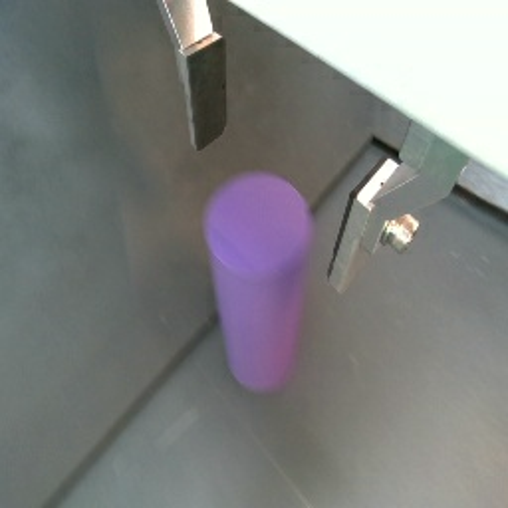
> Give me the width of the smooth purple cylinder peg, please. Give it in centimeters.
4.5 cm, roughly.
